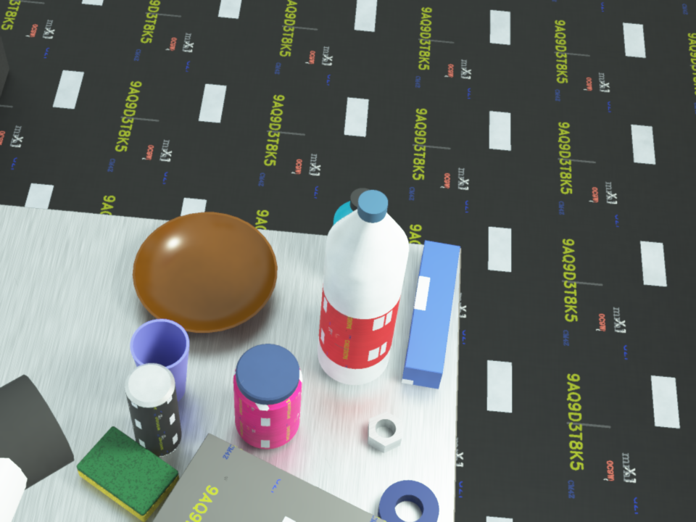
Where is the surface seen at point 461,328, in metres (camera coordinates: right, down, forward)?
(0.239, 0.141, 2.489)

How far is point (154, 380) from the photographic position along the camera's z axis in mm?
1258

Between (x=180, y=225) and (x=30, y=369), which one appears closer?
(x=30, y=369)

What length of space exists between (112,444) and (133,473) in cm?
4.4

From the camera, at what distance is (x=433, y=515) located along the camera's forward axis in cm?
131.5

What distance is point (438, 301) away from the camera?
1446 mm

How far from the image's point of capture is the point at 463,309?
8.248ft

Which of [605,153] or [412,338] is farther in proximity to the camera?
[605,153]

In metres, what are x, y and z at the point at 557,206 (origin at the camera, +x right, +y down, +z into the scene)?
(0.475, -0.123, 2.682)

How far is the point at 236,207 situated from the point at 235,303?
3.854 ft

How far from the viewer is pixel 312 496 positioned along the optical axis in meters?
1.283

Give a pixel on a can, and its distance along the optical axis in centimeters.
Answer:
(154, 408), 124.9 centimeters

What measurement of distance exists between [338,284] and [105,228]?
0.412 metres

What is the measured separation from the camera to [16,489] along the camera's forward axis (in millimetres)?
940

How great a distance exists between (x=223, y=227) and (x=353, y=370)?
0.880 ft

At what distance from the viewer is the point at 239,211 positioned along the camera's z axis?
262.2cm

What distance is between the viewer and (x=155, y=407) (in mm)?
1247

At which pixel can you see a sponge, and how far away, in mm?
(128,473), 1315 mm

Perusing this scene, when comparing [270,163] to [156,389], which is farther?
[270,163]
